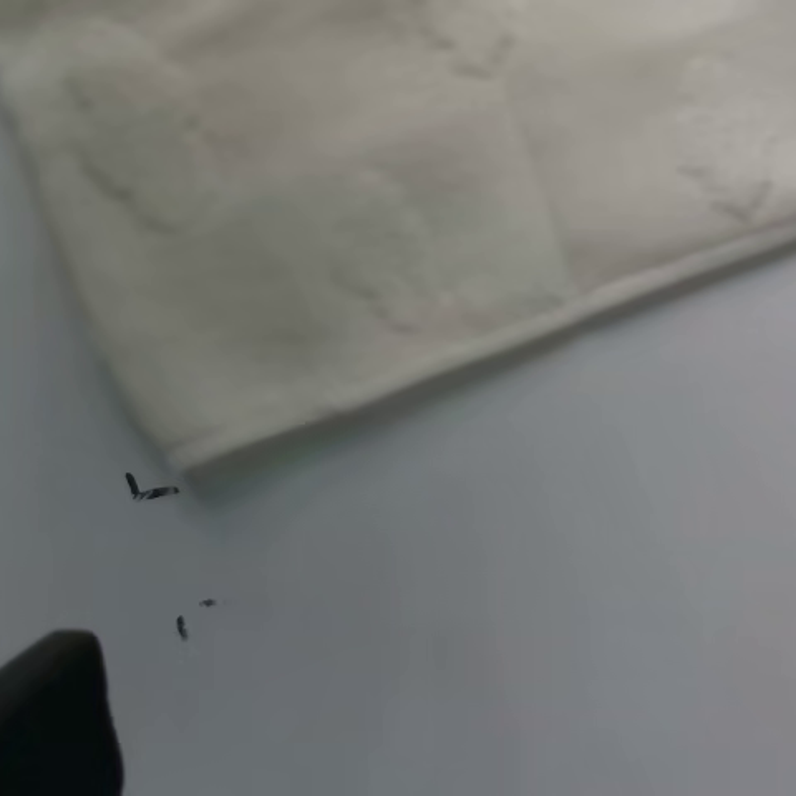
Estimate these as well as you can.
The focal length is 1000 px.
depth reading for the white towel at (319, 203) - 23.8cm
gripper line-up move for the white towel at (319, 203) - left by 3.8cm, up by 2.8cm
